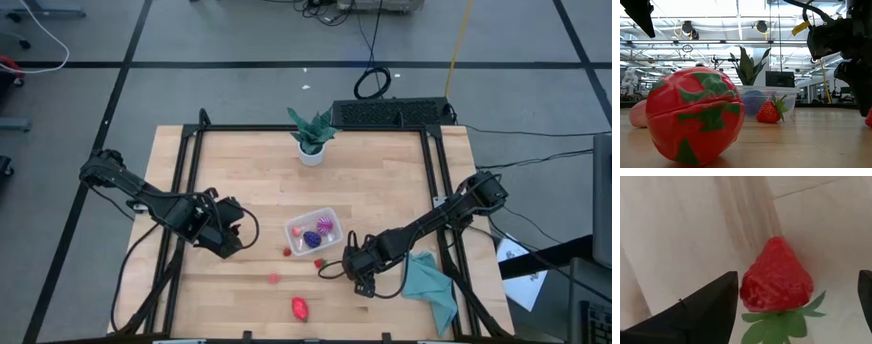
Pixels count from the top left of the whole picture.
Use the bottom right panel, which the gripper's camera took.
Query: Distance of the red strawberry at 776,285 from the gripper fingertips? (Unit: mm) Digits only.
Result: 14
